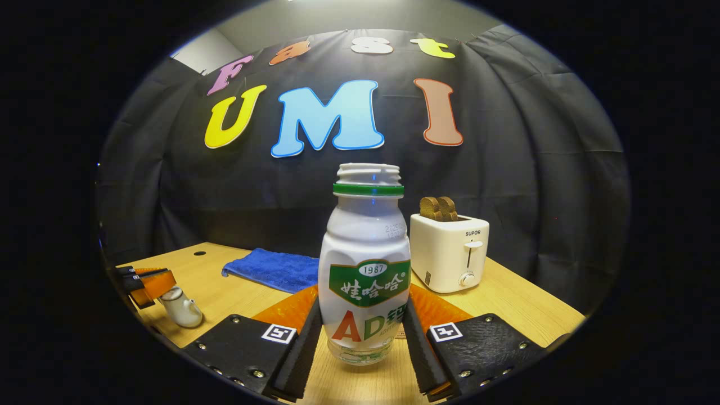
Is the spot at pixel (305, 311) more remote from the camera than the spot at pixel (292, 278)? No
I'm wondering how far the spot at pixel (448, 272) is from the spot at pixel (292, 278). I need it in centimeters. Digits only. 32
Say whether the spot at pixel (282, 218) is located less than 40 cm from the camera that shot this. No
